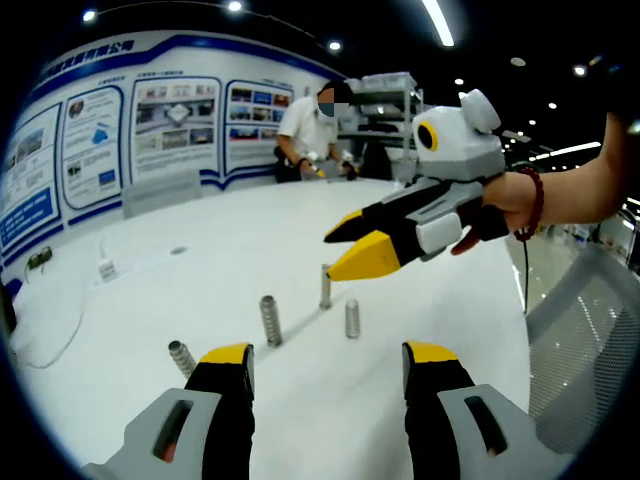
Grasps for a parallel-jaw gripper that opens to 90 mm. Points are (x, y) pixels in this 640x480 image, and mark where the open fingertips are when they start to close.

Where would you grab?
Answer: [[252, 327], [291, 321]]

